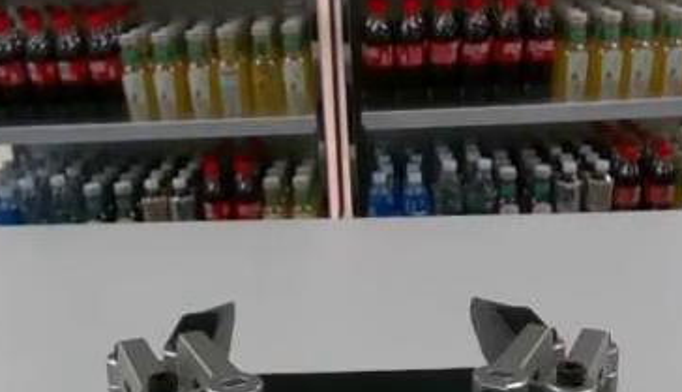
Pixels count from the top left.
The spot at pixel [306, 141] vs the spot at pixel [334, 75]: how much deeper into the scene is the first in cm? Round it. The difference in camera distance, the spot at pixel [306, 141] minus the spot at pixel [334, 75], is 36 cm.
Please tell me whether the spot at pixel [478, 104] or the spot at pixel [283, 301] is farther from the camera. Of the spot at pixel [478, 104] and the spot at pixel [283, 301], the more remote from the camera is the spot at pixel [478, 104].
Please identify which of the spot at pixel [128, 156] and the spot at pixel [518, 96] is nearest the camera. Between the spot at pixel [128, 156] and the spot at pixel [518, 96], the lens is nearest to the spot at pixel [518, 96].
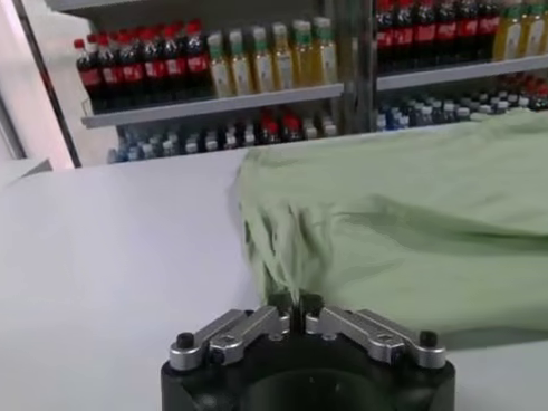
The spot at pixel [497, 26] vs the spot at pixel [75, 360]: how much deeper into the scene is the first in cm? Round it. The difference in camera distance, the spot at pixel [497, 26] minus the spot at pixel [75, 360], is 100 cm.
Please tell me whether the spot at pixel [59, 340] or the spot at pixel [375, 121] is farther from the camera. Of the spot at pixel [59, 340] and the spot at pixel [375, 121], the more remote from the camera is the spot at pixel [375, 121].
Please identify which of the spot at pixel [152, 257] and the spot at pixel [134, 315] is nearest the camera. Between the spot at pixel [152, 257] and the spot at pixel [134, 315], the lens is nearest to the spot at pixel [134, 315].
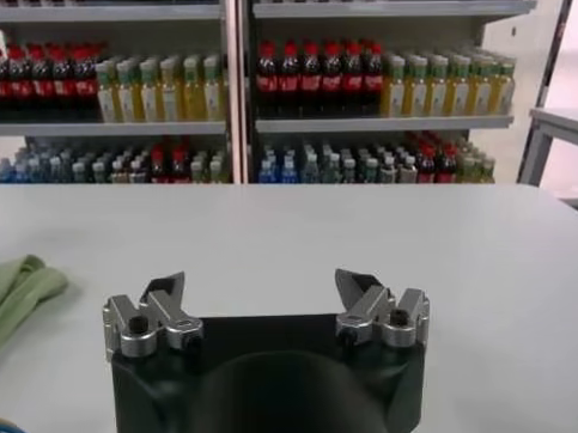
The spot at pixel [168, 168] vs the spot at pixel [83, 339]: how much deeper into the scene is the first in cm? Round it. The difference in camera distance, the spot at pixel [168, 168] minus the spot at pixel [83, 339], is 113 cm.
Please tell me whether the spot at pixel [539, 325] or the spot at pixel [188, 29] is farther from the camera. Of the spot at pixel [539, 325] and the spot at pixel [188, 29], the more remote from the camera is the spot at pixel [188, 29].
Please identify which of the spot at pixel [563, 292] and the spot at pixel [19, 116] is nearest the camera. Between the spot at pixel [563, 292] and the spot at pixel [19, 116], the lens is nearest to the spot at pixel [563, 292].
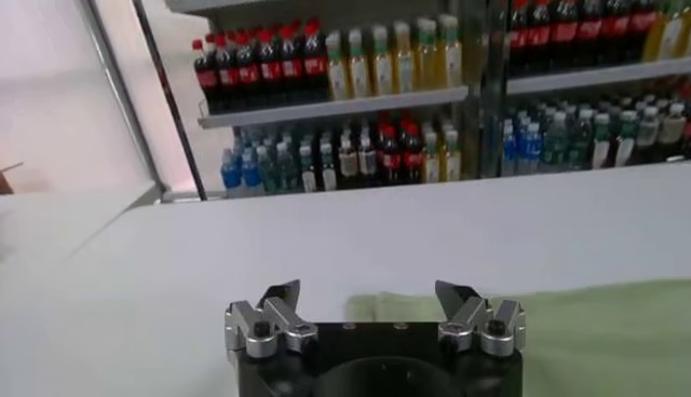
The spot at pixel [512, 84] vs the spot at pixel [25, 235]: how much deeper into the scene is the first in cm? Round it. The difference in camera distance, the spot at pixel [512, 84] minus the spot at pixel [25, 235], is 66 cm.
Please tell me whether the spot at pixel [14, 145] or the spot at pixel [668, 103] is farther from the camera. Of the spot at pixel [14, 145] and the spot at pixel [668, 103], the more remote from the camera is the spot at pixel [14, 145].
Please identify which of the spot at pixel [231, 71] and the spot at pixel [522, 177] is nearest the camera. Between the spot at pixel [231, 71] and the spot at pixel [522, 177], the lens is nearest to the spot at pixel [522, 177].
